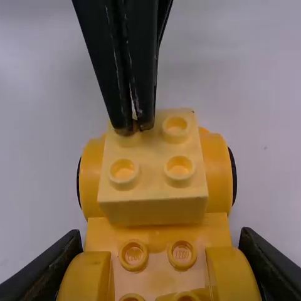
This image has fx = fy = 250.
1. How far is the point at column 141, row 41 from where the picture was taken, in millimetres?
Its depth is about 62 mm.
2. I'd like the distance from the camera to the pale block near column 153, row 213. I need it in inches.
Around 3.0 in.
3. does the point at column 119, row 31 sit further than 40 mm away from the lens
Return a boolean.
True
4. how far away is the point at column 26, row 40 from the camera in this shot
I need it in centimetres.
Its depth is about 20.1 cm.
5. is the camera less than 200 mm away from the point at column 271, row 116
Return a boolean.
True
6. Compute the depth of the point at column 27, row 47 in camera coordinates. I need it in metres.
About 0.195 m.
